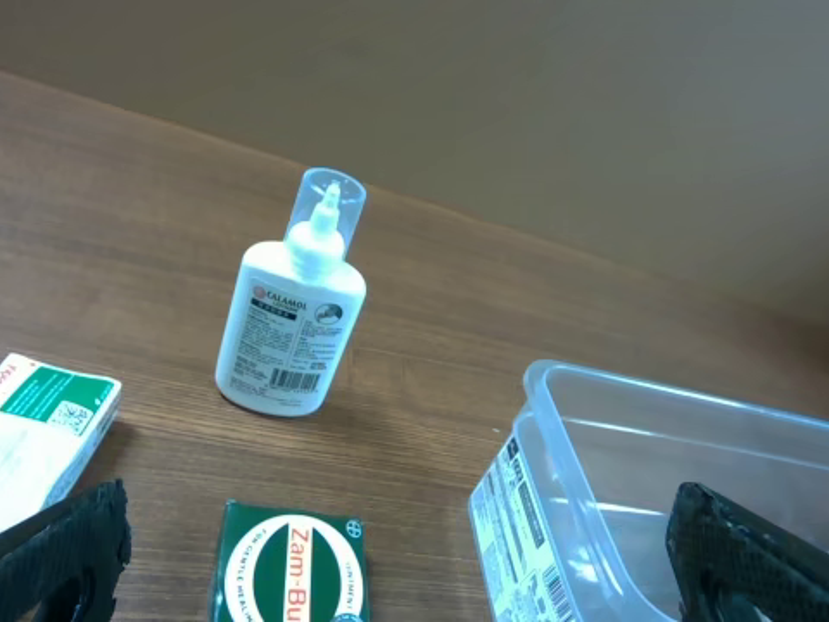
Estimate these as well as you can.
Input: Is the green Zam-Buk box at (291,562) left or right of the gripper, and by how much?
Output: Left 1.7 in.
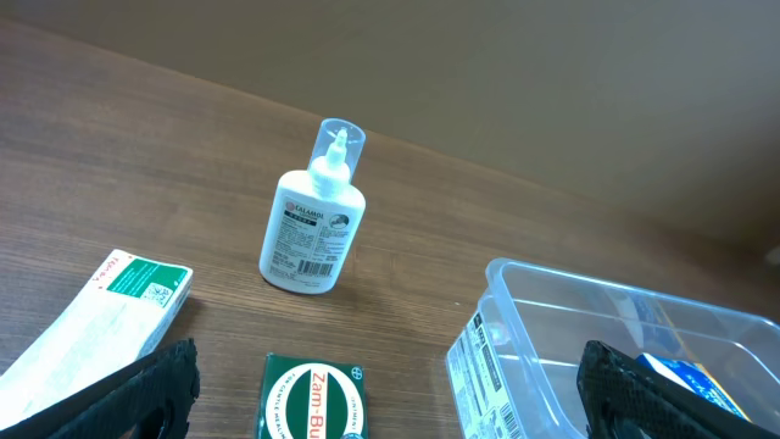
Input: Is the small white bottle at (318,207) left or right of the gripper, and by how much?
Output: Left 1.9 in.
